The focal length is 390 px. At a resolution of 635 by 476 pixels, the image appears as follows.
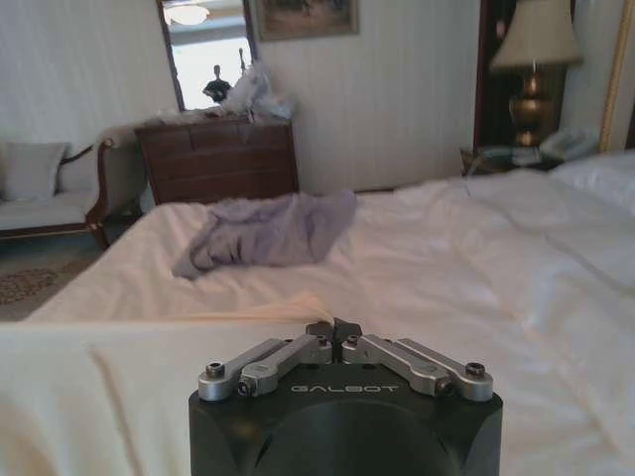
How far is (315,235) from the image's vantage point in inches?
44.12

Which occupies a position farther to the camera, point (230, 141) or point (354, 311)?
point (230, 141)

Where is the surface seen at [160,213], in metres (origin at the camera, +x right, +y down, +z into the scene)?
(-0.600, -0.106, 1.519)

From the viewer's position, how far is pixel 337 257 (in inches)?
41.53

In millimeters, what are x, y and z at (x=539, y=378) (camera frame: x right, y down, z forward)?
(334, 204, 571)

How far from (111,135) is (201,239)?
202.9 centimetres

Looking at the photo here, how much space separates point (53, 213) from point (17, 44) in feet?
4.737

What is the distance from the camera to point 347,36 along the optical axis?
3.079m

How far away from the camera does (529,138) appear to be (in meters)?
2.119

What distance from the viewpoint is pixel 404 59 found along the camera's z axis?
3.150 meters

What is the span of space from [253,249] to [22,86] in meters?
3.320

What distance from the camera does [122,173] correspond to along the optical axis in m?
2.923

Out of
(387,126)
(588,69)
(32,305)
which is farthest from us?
(387,126)

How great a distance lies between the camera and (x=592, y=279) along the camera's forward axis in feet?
2.314

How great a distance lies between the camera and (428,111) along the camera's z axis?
3.302m

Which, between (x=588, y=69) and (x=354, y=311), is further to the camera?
(x=588, y=69)

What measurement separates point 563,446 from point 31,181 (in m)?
3.829

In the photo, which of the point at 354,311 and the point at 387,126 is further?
the point at 387,126

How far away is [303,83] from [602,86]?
2073 millimetres

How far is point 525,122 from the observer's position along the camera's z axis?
6.874ft

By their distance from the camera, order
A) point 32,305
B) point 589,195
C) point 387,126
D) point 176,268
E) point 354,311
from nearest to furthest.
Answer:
point 354,311 < point 176,268 < point 589,195 < point 32,305 < point 387,126

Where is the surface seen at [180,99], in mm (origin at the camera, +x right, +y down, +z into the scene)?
(-1093, -1156, 3169)

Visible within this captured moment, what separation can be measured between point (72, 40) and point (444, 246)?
339.4 cm
